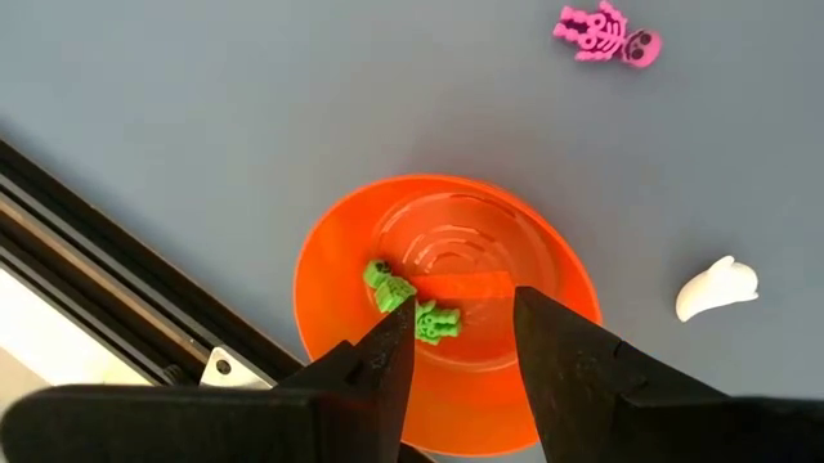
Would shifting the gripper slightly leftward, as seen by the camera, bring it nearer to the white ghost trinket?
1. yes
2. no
2
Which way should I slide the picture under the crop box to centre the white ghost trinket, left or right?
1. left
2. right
1
